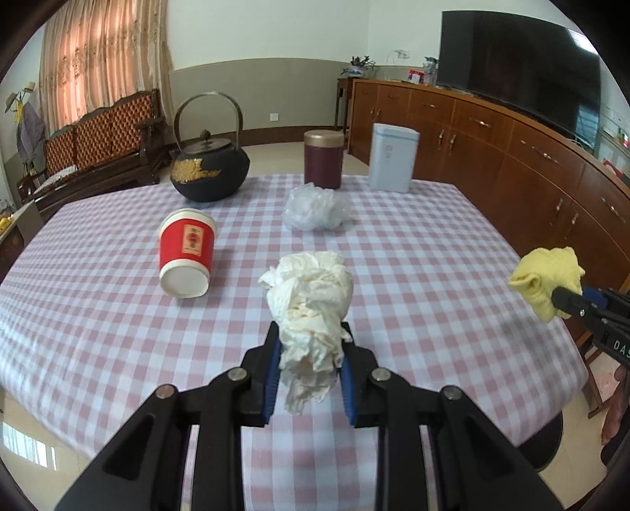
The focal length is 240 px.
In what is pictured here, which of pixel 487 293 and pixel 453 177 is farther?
pixel 453 177

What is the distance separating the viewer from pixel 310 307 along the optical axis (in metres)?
0.100

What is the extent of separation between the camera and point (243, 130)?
2142 mm

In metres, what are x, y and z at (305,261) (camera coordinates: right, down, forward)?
(-0.001, -0.003, 0.123)

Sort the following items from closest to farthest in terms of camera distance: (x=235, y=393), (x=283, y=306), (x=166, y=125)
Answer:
(x=235, y=393) → (x=283, y=306) → (x=166, y=125)

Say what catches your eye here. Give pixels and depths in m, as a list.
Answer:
- red paper cup (186,252): 0.208 m
- maroon tin (323,161): 0.378 m
- pink-and-white checked tablecloth (414,252): 0.293 m
- black teapot (211,173): 0.331 m
- crumpled tissue (311,307): 0.100 m

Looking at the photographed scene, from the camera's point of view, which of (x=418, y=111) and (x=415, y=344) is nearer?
(x=415, y=344)

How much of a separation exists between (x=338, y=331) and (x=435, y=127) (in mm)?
1455

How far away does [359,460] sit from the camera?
0.124 m

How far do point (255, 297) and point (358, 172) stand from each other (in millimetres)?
1761

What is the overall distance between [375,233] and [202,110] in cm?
244.9

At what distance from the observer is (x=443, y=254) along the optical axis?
11.46 inches

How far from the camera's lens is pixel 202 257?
219 mm

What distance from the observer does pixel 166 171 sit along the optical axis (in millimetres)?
1815

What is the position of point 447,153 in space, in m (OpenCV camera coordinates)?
(0.761, -0.622, 1.045)

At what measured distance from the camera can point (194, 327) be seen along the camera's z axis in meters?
0.205

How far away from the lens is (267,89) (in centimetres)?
190.1

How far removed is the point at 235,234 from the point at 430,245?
0.270m
